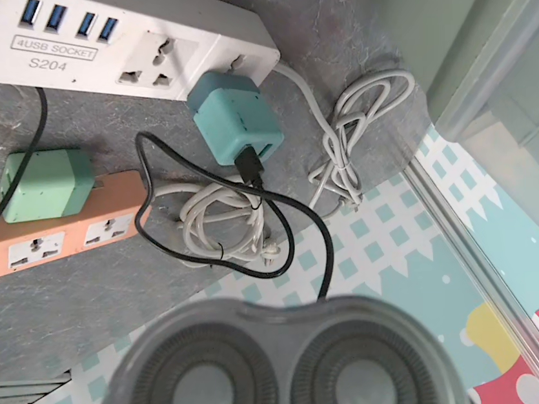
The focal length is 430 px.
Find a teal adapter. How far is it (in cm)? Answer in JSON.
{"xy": [237, 122], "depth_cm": 23.2}
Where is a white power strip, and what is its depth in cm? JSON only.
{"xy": [61, 20], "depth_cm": 17.4}
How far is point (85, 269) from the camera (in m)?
0.44
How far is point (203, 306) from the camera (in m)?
0.07
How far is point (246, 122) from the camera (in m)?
0.24
